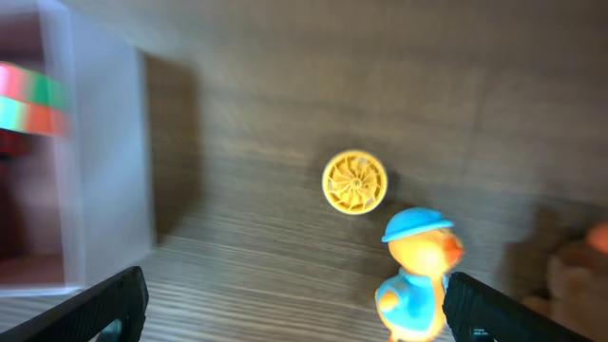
### If the gripper moves 2 inches in the direction it points, is it still short of the brown plush, or not?
yep

### Would the gripper still be short of the duck after advancing 7 inches in the direction it points?
nope

### Figure out whether the brown plush lies left or right of the hand.
right

### Left or right: which way must the jaws travel to line up with the duck?
right

